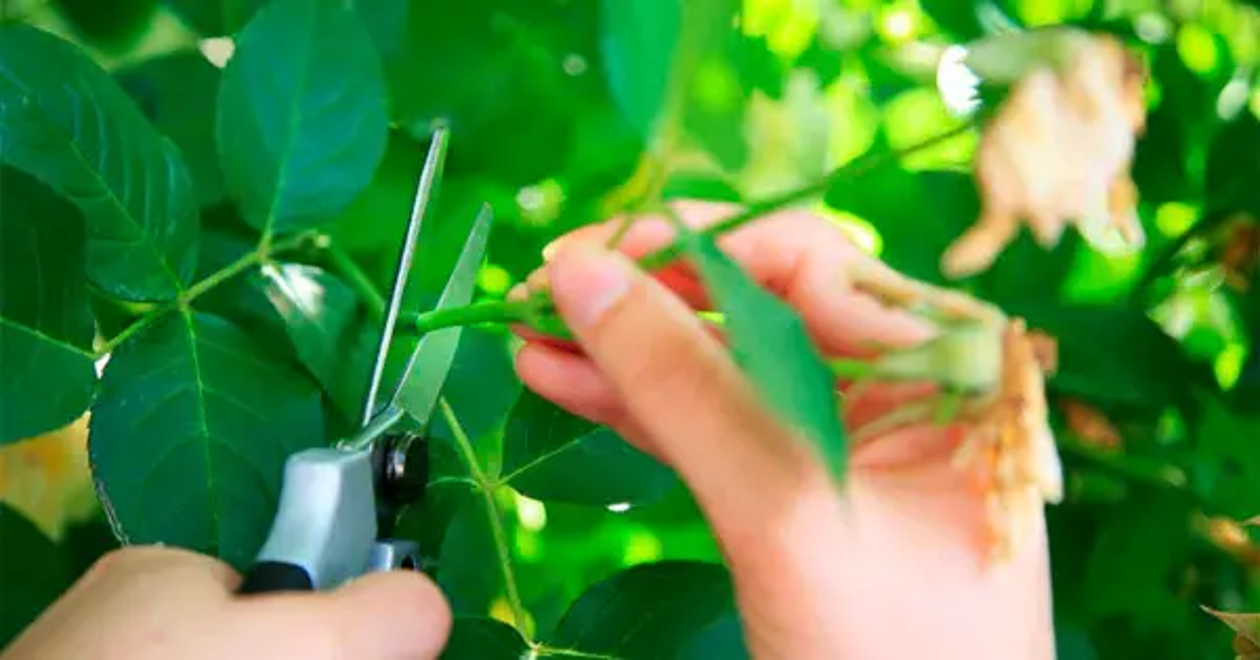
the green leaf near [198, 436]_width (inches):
2.1
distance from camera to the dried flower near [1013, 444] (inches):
14.3
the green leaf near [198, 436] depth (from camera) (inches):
18.7
